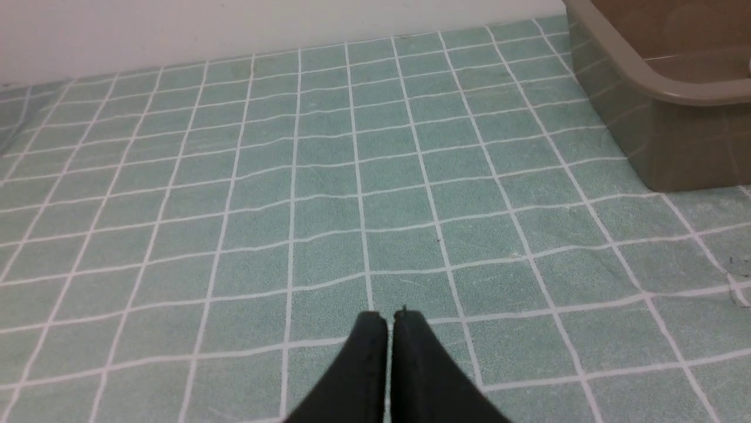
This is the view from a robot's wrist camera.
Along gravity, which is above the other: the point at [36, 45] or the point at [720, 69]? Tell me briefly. The point at [36, 45] is higher.
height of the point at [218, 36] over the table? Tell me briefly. It's 2.2 centimeters up.
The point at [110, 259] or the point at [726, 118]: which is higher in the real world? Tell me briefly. The point at [726, 118] is higher.
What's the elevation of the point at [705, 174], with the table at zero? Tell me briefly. It's 1.8 centimeters up.
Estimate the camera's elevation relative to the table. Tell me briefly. It's 23.4 centimeters up.
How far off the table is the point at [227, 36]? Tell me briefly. Its height is 2.0 centimeters.
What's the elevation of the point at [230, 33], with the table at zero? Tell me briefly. It's 2.3 centimeters up.
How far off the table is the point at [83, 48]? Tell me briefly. Its height is 2.8 centimeters.
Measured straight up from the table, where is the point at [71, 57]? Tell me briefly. It's 2.0 centimeters up.
